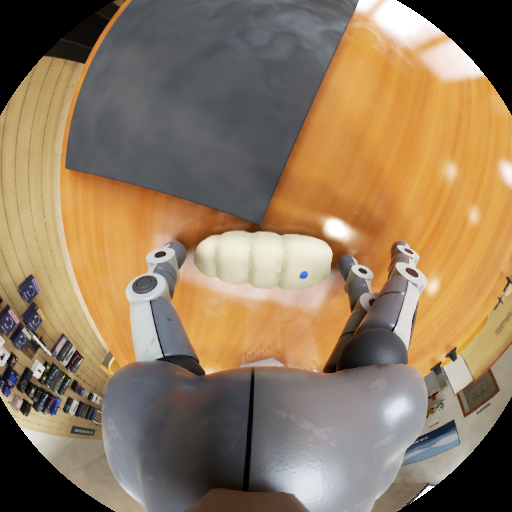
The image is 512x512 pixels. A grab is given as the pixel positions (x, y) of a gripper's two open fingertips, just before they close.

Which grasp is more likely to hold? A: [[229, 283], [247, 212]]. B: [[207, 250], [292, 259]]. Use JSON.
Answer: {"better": "A", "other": "too_narrow"}

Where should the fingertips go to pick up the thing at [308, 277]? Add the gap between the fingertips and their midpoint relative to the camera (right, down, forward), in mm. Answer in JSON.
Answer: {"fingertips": [[238, 286], [264, 211]], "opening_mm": 82, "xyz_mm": [-6, -2, 157]}

